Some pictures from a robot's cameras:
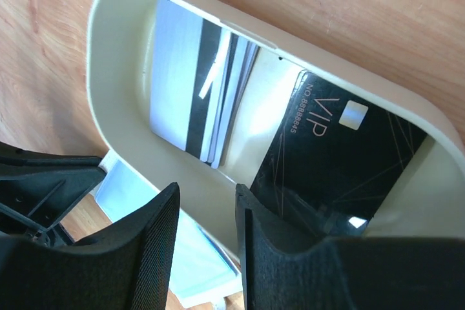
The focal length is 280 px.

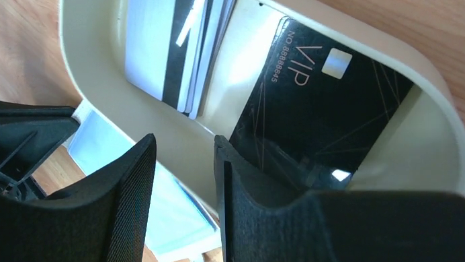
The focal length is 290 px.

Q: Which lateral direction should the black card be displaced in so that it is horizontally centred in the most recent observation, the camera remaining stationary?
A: left
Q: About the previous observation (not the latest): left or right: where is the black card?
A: right
